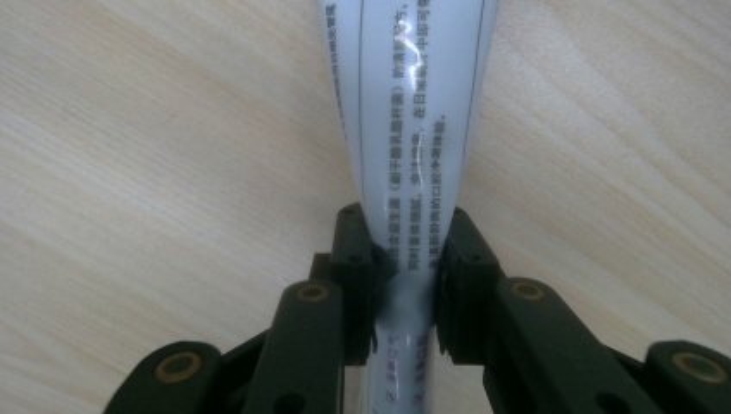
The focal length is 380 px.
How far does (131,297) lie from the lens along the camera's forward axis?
0.437 feet

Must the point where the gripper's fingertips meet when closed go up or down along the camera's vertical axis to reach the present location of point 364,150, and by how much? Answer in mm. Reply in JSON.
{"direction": "up", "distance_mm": 20}

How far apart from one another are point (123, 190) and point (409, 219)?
96mm

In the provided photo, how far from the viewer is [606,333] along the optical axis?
13.4cm

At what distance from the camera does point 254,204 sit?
12.1cm

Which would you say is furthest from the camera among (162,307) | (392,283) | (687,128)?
(162,307)

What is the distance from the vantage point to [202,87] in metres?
0.107

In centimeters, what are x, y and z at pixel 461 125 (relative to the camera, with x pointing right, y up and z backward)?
(1.9, 1.7, -7.4)

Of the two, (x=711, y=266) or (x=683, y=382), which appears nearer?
(x=683, y=382)

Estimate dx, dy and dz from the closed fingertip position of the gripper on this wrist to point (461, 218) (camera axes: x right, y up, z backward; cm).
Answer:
(2.1, 0.5, -0.4)

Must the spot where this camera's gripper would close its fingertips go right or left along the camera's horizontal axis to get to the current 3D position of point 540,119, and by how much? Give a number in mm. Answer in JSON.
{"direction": "right", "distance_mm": 43}

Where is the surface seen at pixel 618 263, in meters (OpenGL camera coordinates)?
(0.085, -0.018, -0.124)

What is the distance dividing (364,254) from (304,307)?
1.8cm

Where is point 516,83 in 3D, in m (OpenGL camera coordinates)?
(0.044, 0.036, -0.108)

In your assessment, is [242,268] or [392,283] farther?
[242,268]

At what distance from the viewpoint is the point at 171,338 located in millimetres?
138

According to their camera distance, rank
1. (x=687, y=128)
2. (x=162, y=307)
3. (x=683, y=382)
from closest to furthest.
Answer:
(x=683, y=382) → (x=687, y=128) → (x=162, y=307)

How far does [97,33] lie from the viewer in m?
0.103

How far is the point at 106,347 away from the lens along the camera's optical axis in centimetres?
14.0

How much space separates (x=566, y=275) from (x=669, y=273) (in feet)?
0.113

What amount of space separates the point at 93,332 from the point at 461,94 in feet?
0.501

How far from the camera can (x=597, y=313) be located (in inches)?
5.14

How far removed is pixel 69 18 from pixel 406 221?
108 mm

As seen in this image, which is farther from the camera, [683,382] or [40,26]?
[40,26]

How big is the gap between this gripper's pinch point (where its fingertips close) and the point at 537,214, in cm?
4.7

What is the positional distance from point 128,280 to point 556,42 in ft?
0.516

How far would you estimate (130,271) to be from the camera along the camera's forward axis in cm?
13.0
